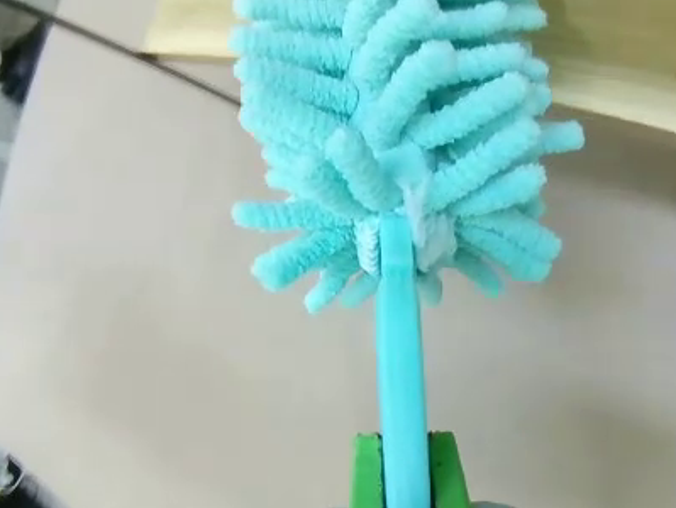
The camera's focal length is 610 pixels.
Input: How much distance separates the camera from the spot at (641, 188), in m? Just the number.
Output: 0.31
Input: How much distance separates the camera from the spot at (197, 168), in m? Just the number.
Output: 0.47
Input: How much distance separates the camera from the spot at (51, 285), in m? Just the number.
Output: 0.55
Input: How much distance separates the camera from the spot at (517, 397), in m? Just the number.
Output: 0.33
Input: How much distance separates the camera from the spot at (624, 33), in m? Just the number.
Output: 0.17
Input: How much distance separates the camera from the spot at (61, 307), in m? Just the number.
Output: 0.54
